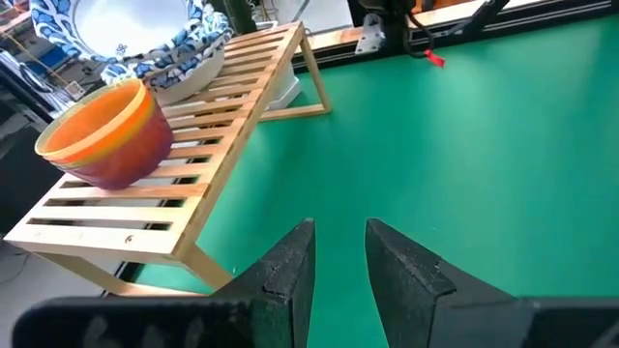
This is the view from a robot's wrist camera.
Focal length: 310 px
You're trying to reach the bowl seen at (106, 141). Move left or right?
Going by the photo, left.
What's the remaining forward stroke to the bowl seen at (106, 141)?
0.179 meters from the fingertips.
